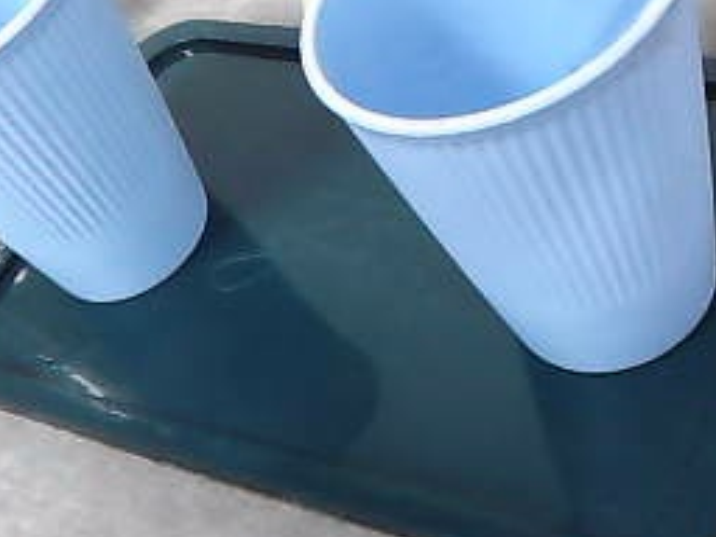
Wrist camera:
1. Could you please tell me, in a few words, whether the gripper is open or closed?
Can't tell; no gripper is visible.
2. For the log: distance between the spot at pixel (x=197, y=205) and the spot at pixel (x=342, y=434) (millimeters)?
101
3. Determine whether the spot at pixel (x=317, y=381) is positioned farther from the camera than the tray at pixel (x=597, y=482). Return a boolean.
true
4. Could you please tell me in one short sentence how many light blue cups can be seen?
There are two light blue cups.
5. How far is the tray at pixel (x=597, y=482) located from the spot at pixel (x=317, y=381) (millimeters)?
87
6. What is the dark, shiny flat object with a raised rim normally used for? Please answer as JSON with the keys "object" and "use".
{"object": "tray", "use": "carrying or holding items such as drinks and food"}
